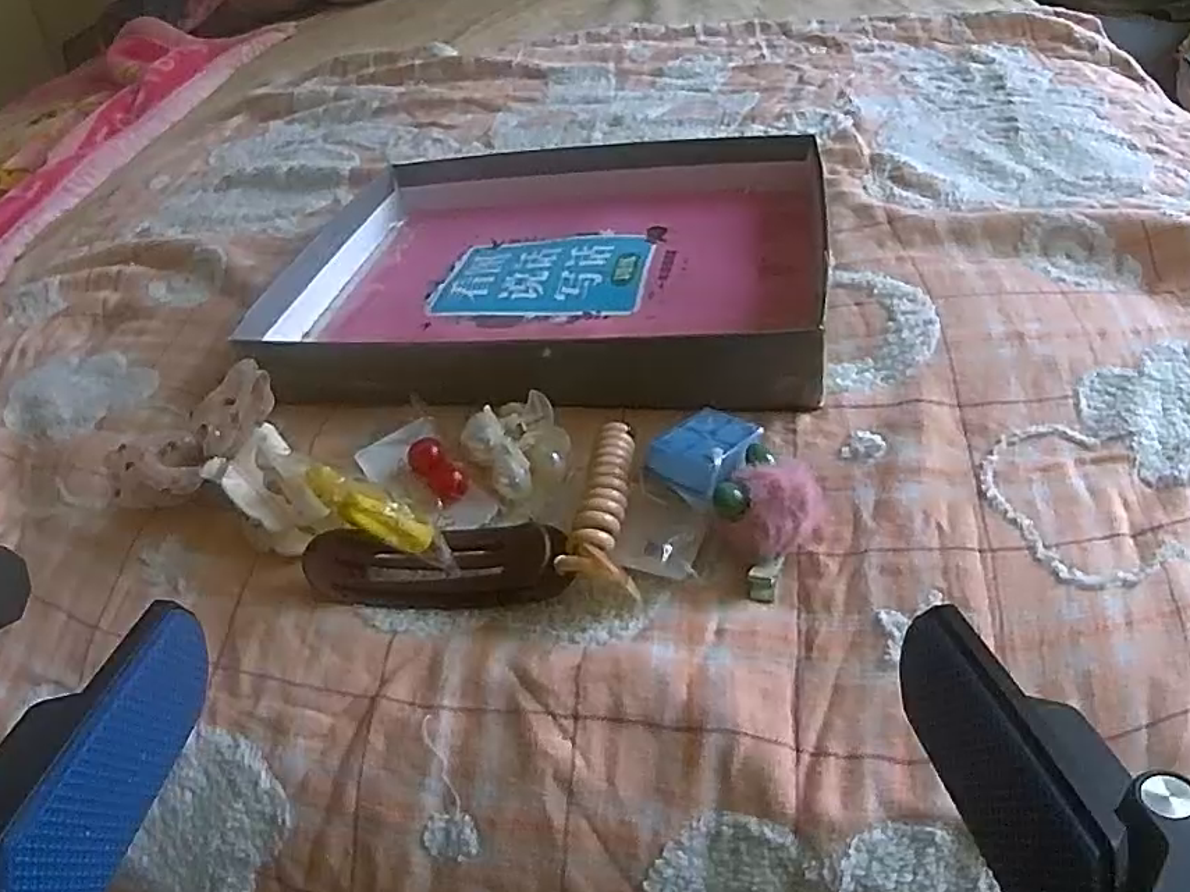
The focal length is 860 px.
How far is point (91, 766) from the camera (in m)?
0.08
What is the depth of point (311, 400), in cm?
43.6
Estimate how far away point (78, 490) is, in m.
0.41
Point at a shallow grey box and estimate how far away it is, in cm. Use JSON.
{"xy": [743, 370], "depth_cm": 36.3}
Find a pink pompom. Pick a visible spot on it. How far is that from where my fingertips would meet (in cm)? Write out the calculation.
Where the fingertips would meet: at (563, 611), depth ≈ 12.9 cm
Pink pompom: at (782, 515), depth ≈ 30.2 cm
Ahead = object depth − fingertip depth = 30.2 − 12.9 = 17.3 cm
Right of the fingertips ≈ 8.1 cm
Down from the fingertips ≈ 1.5 cm
Straight-line distance = √(ahead² + right² + down²) = √(17.3² + 8.1² + 1.5²) = 19.2 cm
